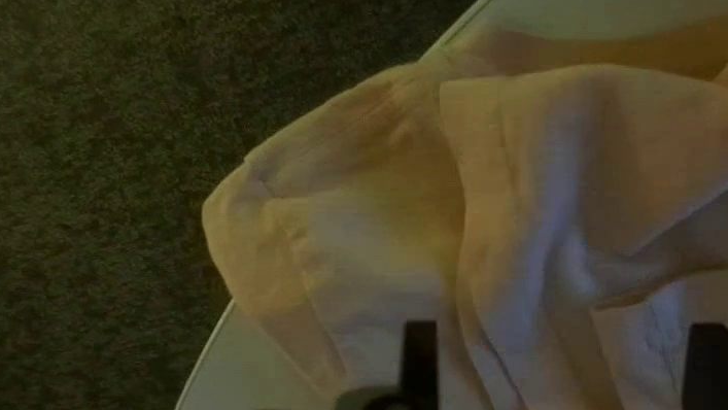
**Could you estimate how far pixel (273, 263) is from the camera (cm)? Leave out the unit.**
27.9

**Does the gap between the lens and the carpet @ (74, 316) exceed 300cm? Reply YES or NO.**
NO

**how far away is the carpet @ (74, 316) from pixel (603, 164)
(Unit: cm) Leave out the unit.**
130.0

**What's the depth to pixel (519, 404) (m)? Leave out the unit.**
0.260

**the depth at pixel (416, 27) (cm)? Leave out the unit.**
98.3

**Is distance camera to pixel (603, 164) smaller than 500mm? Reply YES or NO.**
YES

